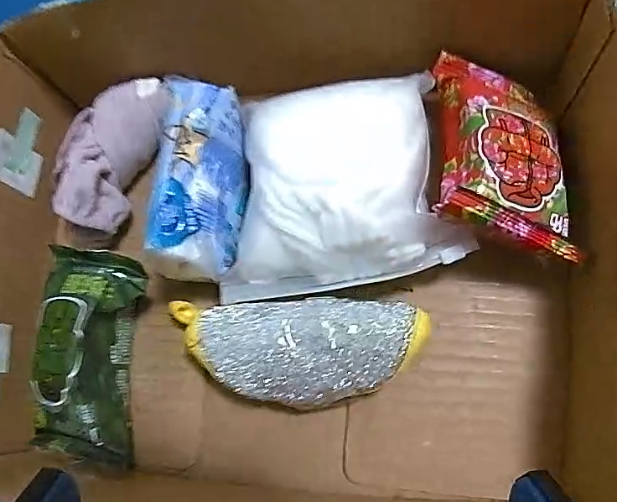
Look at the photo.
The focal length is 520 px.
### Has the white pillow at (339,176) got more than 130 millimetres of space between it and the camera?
yes

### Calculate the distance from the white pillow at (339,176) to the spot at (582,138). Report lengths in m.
approximately 0.130 metres

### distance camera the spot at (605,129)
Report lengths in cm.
approximately 20.9 centimetres

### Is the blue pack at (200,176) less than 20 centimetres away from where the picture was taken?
no

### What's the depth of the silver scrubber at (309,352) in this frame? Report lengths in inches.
approximately 9.1 inches

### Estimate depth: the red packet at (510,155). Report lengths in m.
approximately 0.226 metres

